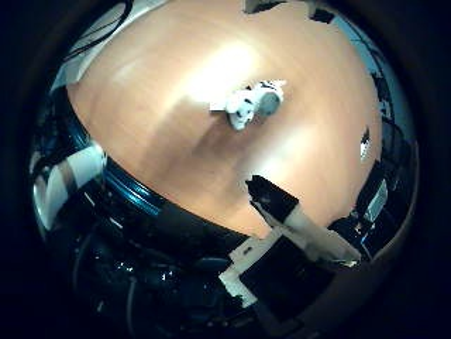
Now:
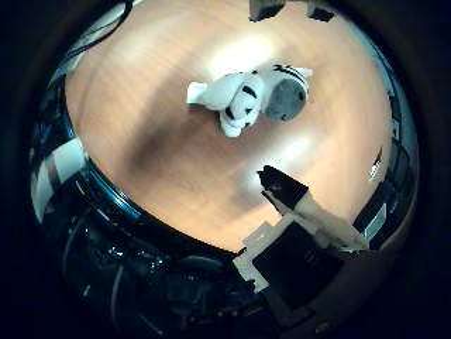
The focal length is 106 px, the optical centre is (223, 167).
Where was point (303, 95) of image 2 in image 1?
[278, 99]
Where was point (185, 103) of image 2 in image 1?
[207, 109]
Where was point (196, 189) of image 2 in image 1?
[215, 172]
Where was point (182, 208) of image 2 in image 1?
[203, 191]
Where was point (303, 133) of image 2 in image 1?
[287, 122]
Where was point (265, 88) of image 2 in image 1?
[256, 98]
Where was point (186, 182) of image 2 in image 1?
[208, 167]
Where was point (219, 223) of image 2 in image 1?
[233, 203]
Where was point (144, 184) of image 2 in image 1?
[171, 174]
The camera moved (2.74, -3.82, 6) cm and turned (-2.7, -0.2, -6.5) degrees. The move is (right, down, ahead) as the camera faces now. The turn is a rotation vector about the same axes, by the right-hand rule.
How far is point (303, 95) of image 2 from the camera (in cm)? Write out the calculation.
Match in image 1: (278, 99)
Lens distortion: too large to triangulate
Estimated depth ≈ 6.3 cm
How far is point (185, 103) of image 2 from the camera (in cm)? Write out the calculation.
Match in image 1: (207, 109)
Lens distortion: too large to triangulate
Estimated depth ≈ 11.2 cm
